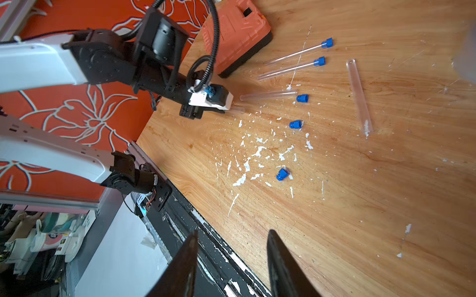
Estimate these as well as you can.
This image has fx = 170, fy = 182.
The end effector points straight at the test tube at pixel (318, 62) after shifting 0.180 m to the right and 0.076 m up.
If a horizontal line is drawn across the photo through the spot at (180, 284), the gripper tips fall above it.
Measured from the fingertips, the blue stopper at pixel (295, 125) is 0.283 m away.
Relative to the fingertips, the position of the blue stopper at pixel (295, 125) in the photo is higher.
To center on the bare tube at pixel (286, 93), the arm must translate right.
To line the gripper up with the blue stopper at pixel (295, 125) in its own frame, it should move 0.122 m to the right and 0.029 m down.
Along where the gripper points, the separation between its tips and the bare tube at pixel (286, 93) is 0.325 m.
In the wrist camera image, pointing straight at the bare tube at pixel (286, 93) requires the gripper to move up.
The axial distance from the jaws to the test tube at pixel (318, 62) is 0.333 m.
